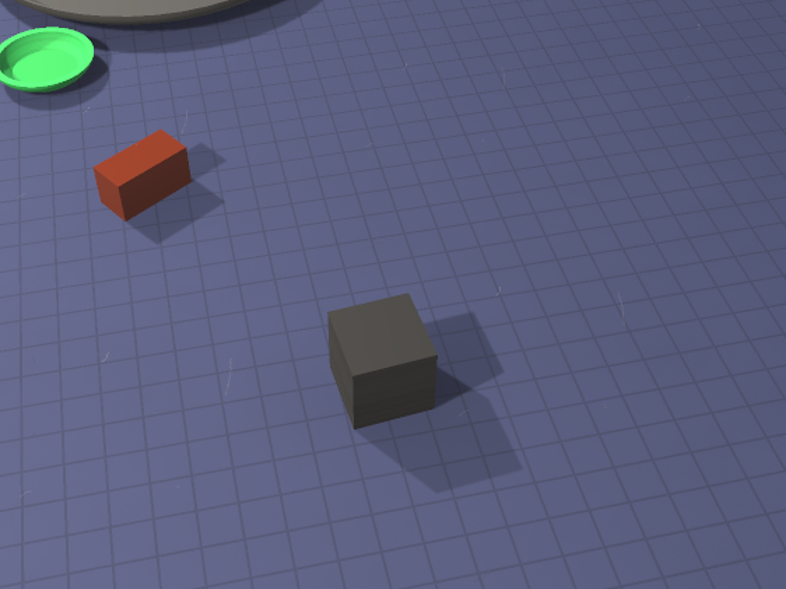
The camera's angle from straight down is 43°.
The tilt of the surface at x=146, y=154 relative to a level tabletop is 0°.
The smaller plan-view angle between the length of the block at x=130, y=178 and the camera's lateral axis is 46°.
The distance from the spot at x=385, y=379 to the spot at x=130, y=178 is 160 mm.
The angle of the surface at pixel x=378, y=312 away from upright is 90°.
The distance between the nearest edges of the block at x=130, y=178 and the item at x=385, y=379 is 125 mm.
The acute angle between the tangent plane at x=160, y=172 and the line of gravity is 1°.
